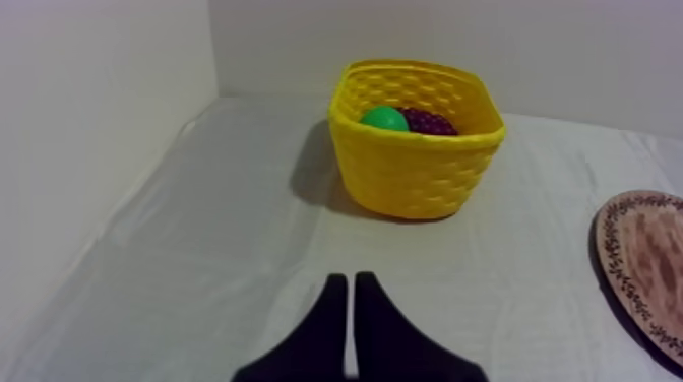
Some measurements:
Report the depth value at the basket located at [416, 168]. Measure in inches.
14.9 inches
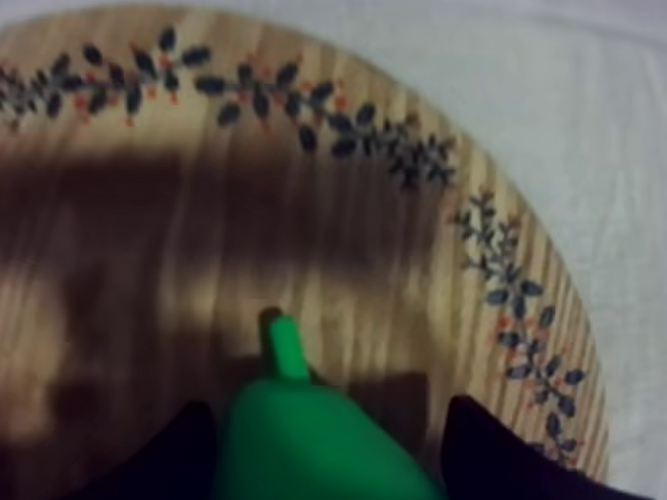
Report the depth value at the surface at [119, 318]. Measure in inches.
5.9 inches
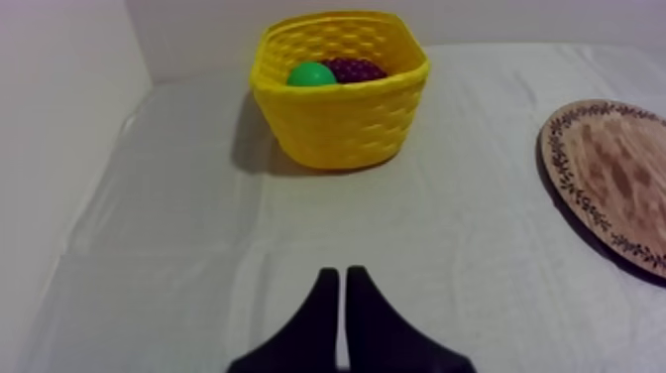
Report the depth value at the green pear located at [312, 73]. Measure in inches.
18.0 inches
